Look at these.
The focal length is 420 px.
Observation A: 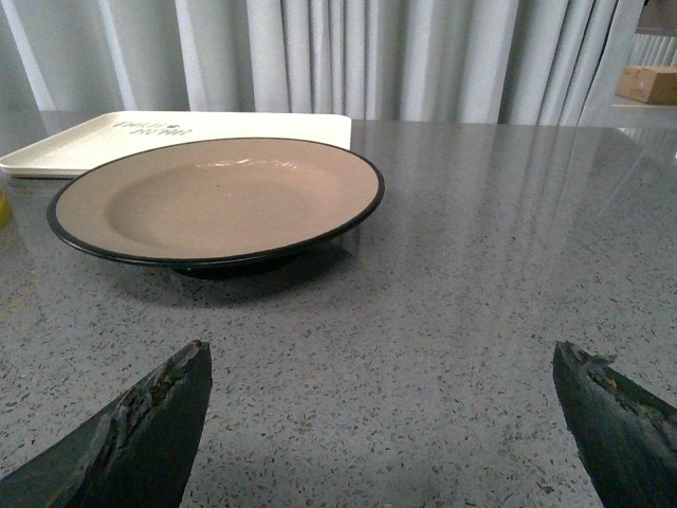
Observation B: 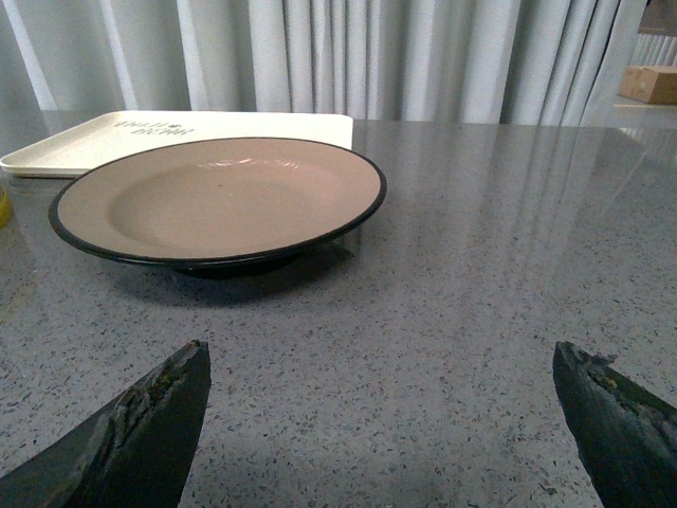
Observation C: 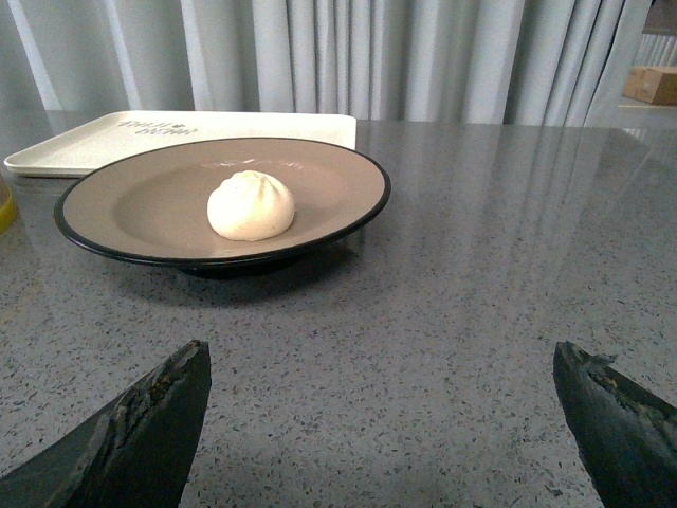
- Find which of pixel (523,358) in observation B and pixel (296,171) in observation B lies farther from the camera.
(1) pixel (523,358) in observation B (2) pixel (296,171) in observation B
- 2
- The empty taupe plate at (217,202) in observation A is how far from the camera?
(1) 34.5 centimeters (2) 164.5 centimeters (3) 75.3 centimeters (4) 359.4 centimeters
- 1
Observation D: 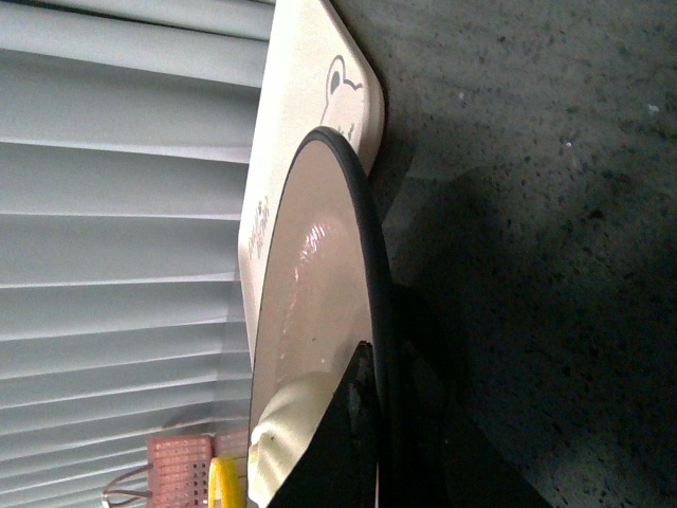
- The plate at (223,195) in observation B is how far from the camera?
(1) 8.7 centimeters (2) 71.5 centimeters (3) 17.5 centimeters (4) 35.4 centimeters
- 4
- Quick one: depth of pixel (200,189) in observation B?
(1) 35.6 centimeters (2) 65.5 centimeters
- 1
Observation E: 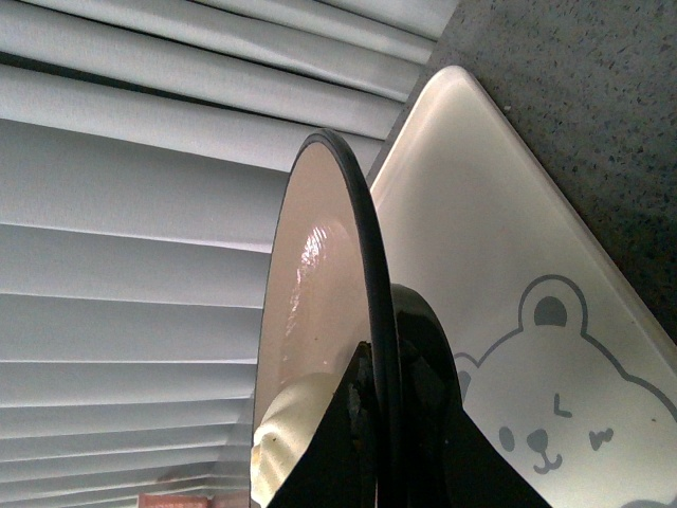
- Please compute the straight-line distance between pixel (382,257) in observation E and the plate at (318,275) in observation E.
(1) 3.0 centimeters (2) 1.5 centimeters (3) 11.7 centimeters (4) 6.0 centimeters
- 3
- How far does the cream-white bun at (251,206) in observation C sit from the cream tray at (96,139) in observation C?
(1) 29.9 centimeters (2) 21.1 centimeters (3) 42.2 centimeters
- 3
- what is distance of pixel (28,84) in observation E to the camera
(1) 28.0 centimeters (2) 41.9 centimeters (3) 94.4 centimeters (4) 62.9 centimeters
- 1
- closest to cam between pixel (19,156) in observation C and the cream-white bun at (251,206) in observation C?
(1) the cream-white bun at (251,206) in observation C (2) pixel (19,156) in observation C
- 1
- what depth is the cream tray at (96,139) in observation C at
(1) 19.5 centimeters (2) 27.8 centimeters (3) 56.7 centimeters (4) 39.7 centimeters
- 3
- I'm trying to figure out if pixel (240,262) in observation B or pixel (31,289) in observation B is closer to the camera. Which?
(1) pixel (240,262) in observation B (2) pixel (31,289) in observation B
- 1
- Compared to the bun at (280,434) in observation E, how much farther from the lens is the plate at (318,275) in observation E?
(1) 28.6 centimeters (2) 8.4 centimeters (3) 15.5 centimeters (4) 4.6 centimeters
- 4
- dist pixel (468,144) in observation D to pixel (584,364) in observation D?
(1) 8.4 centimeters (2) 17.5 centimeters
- 1
